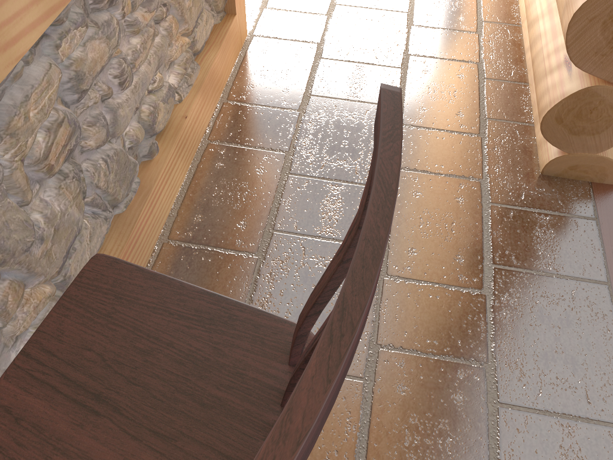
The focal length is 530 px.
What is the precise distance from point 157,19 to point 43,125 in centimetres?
74

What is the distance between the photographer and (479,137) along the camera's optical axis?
92.6 inches

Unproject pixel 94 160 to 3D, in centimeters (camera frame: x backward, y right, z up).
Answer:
(-157, -63, 21)

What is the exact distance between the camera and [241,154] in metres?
2.26

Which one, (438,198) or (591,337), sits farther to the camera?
(438,198)

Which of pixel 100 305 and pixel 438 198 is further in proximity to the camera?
pixel 438 198

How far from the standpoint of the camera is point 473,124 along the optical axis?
94.5 inches

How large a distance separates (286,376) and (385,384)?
959 mm

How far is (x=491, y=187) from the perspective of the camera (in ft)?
7.12

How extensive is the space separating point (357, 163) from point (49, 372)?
1.65 m

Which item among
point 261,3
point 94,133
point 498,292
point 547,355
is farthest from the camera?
point 261,3

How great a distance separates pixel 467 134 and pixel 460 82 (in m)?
0.37

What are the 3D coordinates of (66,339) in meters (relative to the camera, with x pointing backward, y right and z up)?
(-0.81, -0.36, -0.17)

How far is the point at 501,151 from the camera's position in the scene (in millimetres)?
2301

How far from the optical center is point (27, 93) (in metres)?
1.20

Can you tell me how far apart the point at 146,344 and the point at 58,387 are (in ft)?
0.43

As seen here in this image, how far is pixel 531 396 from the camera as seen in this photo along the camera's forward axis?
1.64 metres

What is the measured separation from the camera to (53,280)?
1.46 m

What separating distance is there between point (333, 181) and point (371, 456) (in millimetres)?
1068

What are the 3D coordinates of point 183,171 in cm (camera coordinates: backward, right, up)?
(-214, -50, 24)

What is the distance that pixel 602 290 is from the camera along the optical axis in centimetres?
188

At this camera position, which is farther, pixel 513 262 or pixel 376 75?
pixel 376 75

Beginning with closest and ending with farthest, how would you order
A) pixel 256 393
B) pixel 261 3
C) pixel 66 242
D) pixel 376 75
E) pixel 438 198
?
pixel 256 393 → pixel 66 242 → pixel 438 198 → pixel 376 75 → pixel 261 3
